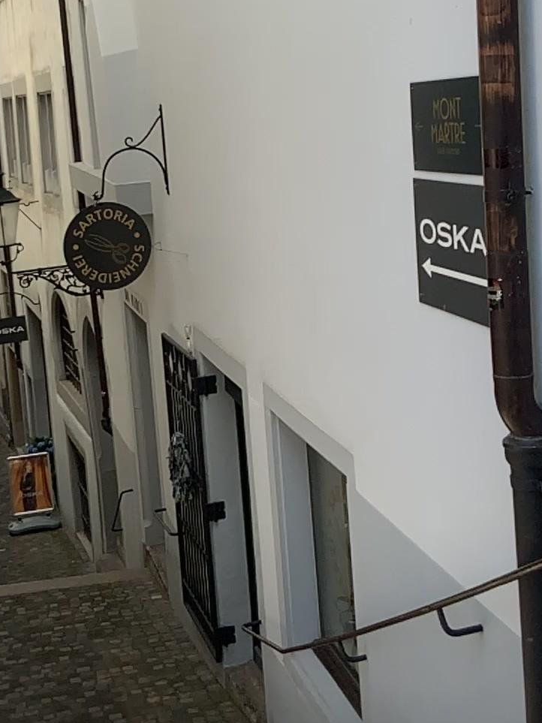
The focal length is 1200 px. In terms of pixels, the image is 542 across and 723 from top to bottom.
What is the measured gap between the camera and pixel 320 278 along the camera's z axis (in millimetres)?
4747

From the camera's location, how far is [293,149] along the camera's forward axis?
4896mm

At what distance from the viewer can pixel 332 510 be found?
505 centimetres

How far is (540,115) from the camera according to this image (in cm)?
298

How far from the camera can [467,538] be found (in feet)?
12.6

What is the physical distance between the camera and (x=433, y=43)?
3518 millimetres

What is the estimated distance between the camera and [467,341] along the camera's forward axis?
3.63 m

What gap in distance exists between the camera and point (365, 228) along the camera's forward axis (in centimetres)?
425

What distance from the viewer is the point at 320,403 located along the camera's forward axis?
195 inches
